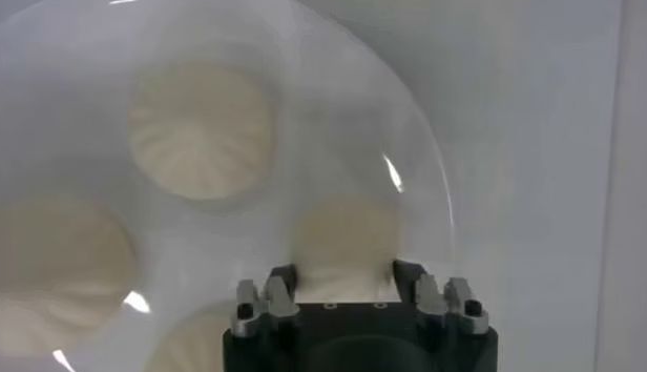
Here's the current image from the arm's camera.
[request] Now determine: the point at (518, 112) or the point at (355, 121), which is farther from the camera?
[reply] point at (518, 112)
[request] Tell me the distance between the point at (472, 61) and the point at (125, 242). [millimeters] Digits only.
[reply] 266
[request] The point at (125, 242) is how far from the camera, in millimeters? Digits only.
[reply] 203
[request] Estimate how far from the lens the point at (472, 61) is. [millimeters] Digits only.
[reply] 258
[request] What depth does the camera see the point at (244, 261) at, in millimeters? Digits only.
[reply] 240
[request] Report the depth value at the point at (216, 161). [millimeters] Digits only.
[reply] 239
